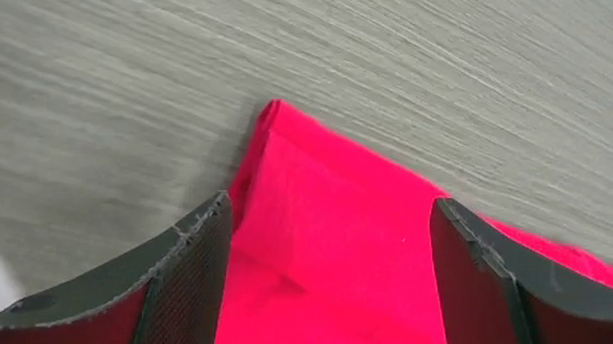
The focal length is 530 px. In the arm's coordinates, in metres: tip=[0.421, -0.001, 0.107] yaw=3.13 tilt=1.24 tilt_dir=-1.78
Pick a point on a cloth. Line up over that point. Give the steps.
Cloth: pixel (333, 289)
Where the gripper would land: (228, 244)
Gap right in the picture ≈ 0.052 m
Gap up in the picture ≈ -0.017 m
Picture right, in the arm's axes = (cos(yaw), sin(yaw)) = (cos(3.13), sin(3.13)) = (-1.000, 0.012)
Picture up, in the arm's axes = (-sin(yaw), cos(yaw)) = (-0.012, -1.000)
Move = gap right * picture right + gap up * picture up = 0.052 * (-1.000, 0.012) + (-0.017) * (-0.012, -1.000) = (-0.052, 0.018) m
New position = tip + move = (0.421, -0.001) + (-0.052, 0.018) = (0.369, 0.017) m
Length of the move = sqrt((-0.052)^2 + 0.018^2) = 0.055 m
Lined up to begin with (within 0.02 m)? 0.055 >= 0.02, so no
